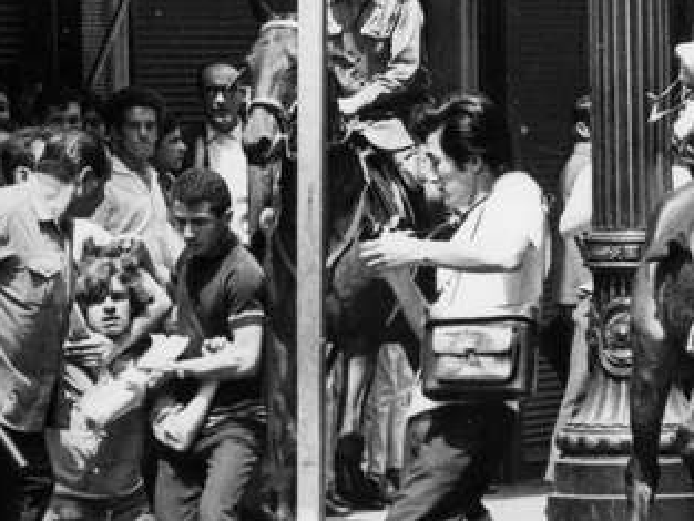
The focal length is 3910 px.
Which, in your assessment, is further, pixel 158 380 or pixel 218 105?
pixel 218 105

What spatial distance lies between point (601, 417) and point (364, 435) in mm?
2758

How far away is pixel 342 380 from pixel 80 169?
6.17 meters

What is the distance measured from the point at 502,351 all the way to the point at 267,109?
18.1 ft

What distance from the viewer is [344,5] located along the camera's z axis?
1787 centimetres

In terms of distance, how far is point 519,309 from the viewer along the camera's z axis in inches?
483

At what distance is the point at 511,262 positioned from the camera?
40.0 feet

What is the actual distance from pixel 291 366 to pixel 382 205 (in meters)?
0.91

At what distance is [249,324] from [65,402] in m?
0.72

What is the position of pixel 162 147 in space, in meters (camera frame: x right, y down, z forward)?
(-0.91, -0.56, 19.29)

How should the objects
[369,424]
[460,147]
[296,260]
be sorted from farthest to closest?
1. [369,424]
2. [296,260]
3. [460,147]

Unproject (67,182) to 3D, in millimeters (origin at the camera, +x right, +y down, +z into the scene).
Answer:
(-991, -275, 13880)

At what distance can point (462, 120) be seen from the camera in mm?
12580

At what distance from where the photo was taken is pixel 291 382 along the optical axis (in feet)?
59.6

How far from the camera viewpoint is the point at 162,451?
46.5 feet

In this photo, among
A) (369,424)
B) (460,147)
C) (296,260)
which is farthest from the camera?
(369,424)

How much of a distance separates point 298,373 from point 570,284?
565cm

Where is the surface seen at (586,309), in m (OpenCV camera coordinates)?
(1.29, 0.26, 21.12)

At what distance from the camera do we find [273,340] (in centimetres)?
1818

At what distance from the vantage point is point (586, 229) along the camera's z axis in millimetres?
20490

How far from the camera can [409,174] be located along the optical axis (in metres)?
17.8

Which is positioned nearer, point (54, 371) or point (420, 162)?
point (54, 371)
